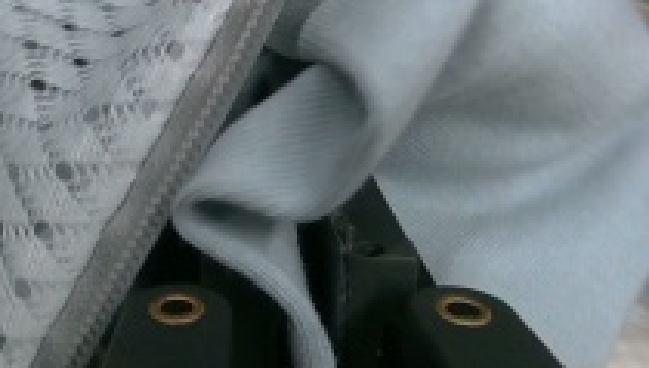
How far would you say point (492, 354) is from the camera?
0.220 feet

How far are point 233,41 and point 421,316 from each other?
3.8 centimetres

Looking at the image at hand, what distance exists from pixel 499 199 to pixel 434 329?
0.152 ft

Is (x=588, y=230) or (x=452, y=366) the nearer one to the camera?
(x=452, y=366)

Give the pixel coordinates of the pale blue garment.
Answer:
(474, 100)

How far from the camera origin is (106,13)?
0.086 metres

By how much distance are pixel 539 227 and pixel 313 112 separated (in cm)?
4.6

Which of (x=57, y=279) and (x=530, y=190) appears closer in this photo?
(x=57, y=279)

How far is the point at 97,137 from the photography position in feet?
0.261

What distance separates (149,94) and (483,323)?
45mm

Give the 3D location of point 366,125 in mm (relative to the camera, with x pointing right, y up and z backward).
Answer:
(5, 7, -86)

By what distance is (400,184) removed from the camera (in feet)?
0.347

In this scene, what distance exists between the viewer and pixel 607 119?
112 mm

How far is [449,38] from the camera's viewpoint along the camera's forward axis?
0.089 meters

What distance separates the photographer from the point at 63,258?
0.080 m

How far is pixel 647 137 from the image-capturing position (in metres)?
0.121

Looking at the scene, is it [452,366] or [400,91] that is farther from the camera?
[400,91]

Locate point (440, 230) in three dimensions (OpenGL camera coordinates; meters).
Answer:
(0.017, -0.007, -0.108)
